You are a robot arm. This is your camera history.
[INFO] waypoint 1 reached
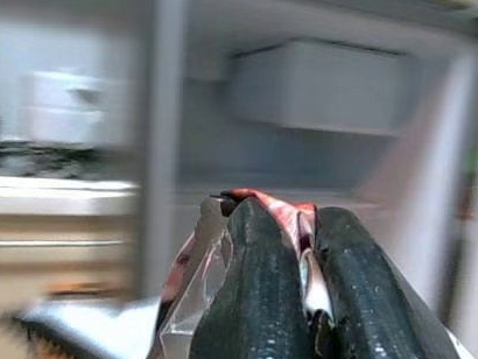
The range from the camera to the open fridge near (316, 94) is 604mm.
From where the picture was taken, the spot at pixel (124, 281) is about 456mm away.
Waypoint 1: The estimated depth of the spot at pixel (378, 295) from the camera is 62mm.
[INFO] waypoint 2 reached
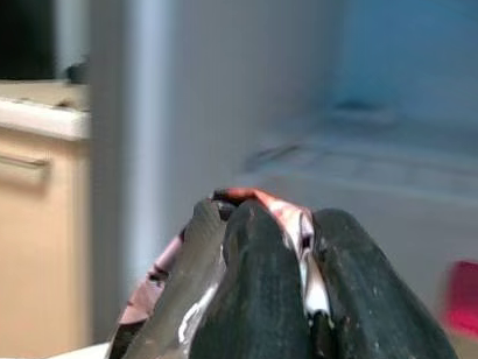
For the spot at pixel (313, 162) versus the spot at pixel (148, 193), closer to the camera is the spot at pixel (148, 193).
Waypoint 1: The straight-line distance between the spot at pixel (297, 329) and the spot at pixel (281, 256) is 14mm.
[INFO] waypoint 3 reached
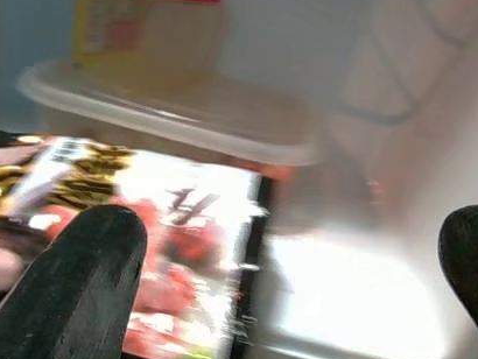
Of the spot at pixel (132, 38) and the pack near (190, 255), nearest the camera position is the pack near (190, 255).
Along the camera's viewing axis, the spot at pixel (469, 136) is 264mm out.
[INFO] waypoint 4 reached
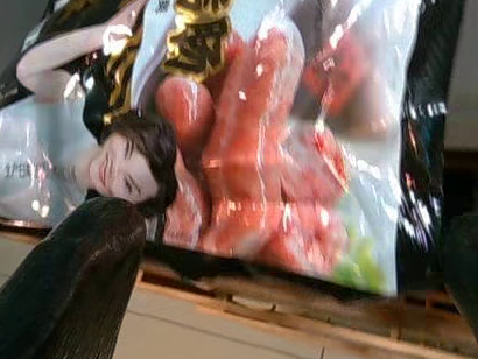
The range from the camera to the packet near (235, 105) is 130mm.
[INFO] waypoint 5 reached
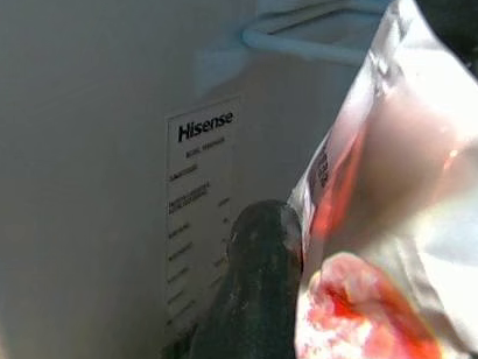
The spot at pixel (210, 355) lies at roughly 60mm from the camera.
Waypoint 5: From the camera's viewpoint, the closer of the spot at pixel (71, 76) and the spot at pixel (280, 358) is the spot at pixel (280, 358).
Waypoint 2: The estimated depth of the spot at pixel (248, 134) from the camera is 270mm.
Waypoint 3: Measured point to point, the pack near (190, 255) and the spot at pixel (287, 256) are 74mm apart.
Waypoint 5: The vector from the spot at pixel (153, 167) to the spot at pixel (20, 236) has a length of 39mm.
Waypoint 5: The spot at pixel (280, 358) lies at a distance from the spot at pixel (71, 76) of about 77mm.
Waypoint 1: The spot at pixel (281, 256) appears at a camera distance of 71mm.
